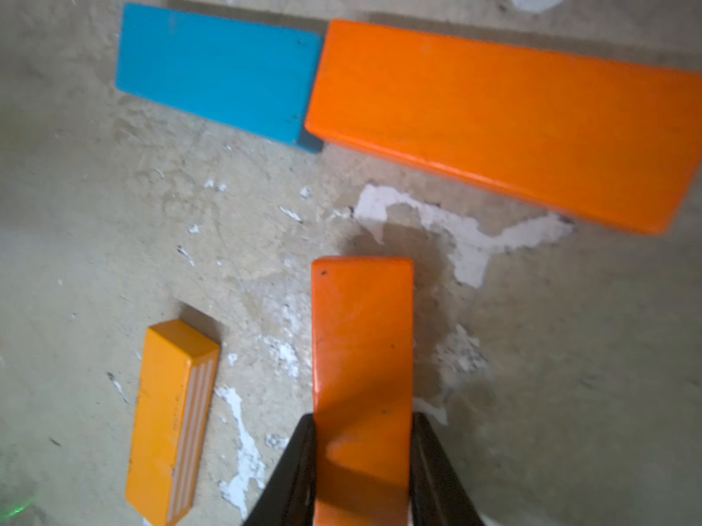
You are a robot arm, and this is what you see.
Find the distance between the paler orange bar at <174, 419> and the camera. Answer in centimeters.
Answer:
12 cm.
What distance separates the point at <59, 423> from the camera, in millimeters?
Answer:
193 mm.
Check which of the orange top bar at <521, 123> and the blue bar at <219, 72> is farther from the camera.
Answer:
The blue bar.
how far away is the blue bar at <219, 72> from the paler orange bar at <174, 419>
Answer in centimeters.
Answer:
12 cm.
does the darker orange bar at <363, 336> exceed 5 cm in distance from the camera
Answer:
Yes.
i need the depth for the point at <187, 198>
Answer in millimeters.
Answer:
130 mm.
